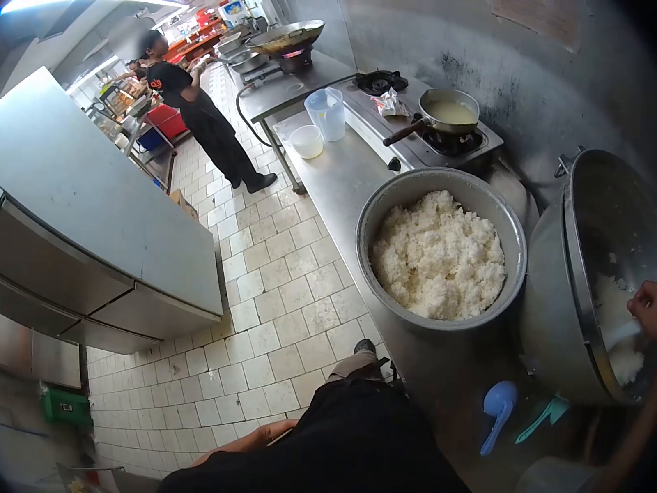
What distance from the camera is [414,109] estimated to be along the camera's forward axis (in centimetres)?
77.7

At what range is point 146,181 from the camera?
107.7 cm

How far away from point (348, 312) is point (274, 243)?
0.75 m

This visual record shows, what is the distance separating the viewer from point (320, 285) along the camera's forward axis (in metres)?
1.58

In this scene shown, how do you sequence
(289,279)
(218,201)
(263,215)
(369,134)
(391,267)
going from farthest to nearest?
(218,201) → (263,215) → (289,279) → (369,134) → (391,267)

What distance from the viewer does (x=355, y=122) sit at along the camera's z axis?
0.87 m

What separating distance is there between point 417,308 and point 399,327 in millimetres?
145

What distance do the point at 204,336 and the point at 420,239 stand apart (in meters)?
1.65

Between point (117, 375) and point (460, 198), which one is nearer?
point (460, 198)

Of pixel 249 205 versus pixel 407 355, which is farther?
pixel 249 205

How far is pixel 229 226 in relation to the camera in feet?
6.61

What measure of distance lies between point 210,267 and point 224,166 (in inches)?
33.33

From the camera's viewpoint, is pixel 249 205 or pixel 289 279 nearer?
pixel 289 279

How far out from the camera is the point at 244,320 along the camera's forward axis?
5.140 ft

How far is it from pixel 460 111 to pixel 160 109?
3.08 metres

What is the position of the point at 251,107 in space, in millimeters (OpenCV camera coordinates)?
(-468, -860, 1339)

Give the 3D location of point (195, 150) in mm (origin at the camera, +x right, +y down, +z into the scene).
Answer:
(-1663, -1216, 2700)

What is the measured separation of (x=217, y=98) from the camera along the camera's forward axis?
353.9 cm

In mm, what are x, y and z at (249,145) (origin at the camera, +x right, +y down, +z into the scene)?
(-844, -1100, 2493)

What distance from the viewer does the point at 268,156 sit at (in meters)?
2.35

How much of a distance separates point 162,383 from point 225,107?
370.9 cm

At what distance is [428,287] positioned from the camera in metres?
0.48

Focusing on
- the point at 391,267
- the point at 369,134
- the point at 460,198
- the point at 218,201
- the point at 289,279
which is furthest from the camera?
the point at 218,201
